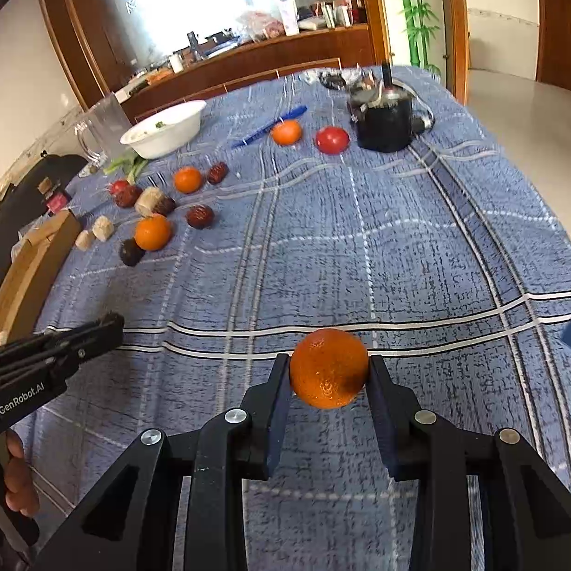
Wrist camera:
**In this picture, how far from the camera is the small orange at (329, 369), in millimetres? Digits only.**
102

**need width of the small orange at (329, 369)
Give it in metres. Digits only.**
0.031

